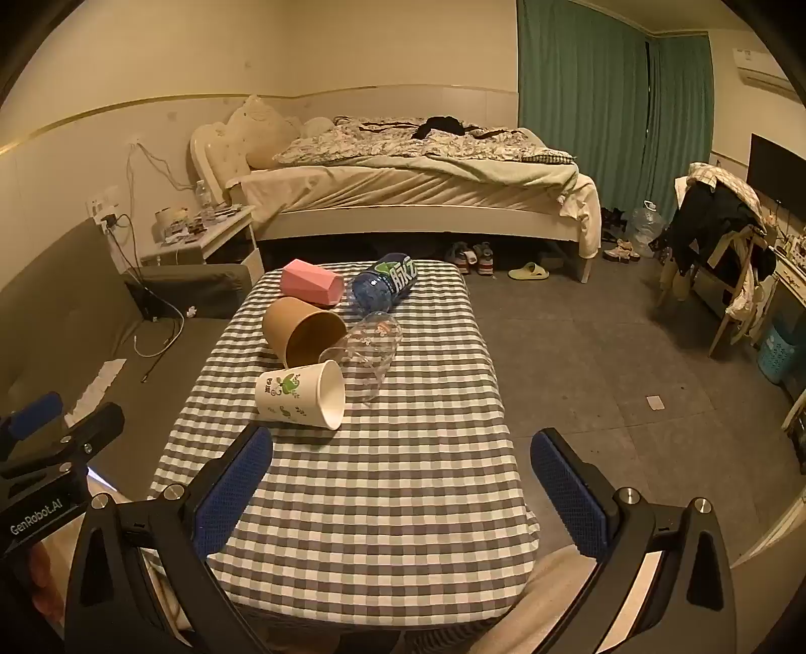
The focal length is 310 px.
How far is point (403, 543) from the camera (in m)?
0.220
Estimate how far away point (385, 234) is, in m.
1.797
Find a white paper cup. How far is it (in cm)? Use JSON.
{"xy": [306, 394], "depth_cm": 27.6}
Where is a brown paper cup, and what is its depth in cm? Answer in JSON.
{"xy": [300, 346], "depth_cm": 36.9}
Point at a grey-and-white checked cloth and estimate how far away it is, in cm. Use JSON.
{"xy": [398, 518], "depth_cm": 23.8}
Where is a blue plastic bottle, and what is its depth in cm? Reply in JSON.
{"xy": [379, 287], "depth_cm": 43.6}
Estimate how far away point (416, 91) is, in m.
2.091
